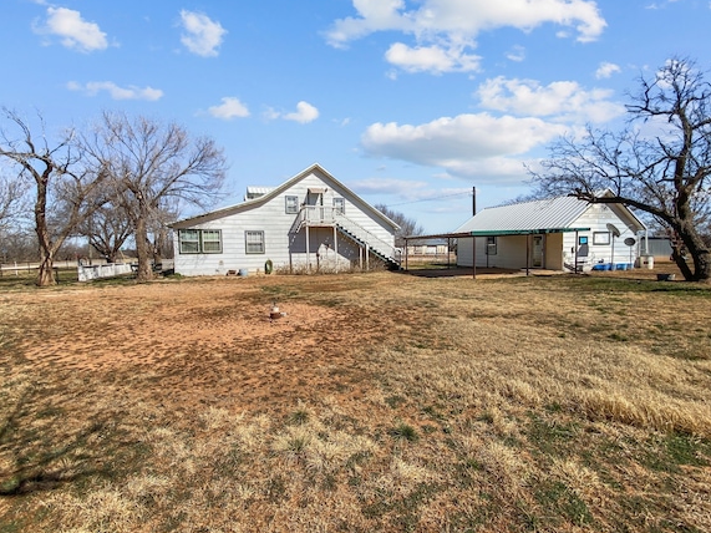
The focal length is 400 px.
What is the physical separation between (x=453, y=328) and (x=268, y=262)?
16.3 meters

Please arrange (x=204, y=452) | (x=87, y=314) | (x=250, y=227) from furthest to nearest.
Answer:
1. (x=250, y=227)
2. (x=87, y=314)
3. (x=204, y=452)

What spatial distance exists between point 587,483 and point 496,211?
2934cm

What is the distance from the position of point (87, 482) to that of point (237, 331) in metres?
5.08

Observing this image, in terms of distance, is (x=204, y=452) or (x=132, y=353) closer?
(x=204, y=452)

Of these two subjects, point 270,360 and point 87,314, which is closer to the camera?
point 270,360

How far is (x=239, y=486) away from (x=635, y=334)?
7495 millimetres

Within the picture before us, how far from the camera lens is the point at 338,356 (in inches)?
242

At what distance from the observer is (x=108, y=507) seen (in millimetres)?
2660

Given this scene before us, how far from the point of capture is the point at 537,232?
19915 mm

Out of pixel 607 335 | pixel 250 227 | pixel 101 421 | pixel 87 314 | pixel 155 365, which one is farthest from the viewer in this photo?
pixel 250 227

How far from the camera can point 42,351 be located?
6.67m

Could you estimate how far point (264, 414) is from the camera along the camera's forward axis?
162 inches

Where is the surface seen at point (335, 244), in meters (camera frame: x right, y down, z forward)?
(-1.15, -1.24, 22.75)

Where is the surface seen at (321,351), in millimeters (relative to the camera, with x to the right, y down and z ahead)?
(-549, 1379, 6449)

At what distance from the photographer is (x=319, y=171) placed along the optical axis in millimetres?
23707

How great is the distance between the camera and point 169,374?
543 centimetres

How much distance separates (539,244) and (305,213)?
1385 centimetres

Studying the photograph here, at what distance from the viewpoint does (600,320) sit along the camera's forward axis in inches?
343

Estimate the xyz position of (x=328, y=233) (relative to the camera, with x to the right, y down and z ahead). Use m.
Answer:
(-1.68, -2.00, 24.21)

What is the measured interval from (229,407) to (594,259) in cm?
2382

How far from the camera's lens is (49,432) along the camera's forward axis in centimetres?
377

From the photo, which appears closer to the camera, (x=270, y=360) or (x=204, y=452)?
(x=204, y=452)
